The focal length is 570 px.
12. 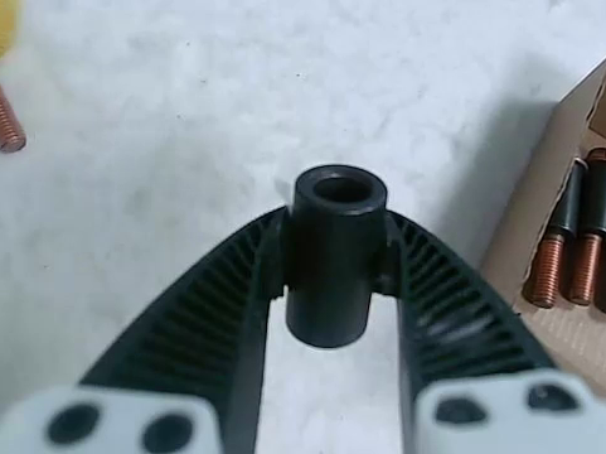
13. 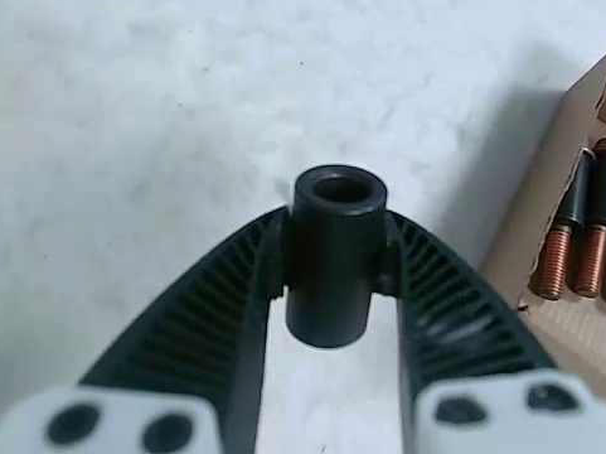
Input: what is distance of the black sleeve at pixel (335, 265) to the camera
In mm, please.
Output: 123 mm.
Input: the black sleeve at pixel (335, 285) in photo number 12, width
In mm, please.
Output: 27 mm.
